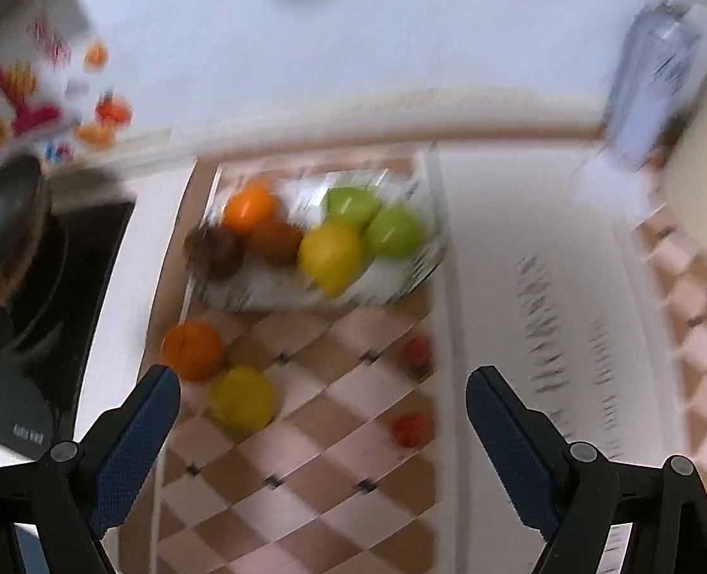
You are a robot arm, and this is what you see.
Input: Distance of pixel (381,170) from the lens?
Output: 47.4 centimeters
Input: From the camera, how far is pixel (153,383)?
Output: 9.3 centimeters
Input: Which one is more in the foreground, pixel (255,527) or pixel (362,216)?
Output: pixel (255,527)
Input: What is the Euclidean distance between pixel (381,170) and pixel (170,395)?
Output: 42.2 centimeters
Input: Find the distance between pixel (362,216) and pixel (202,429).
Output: 26.7 centimeters
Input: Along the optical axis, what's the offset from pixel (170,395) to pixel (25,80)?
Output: 25.7 centimeters
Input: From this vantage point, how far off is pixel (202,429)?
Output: 35.1 centimeters
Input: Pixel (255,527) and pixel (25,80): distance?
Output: 64.2 centimeters
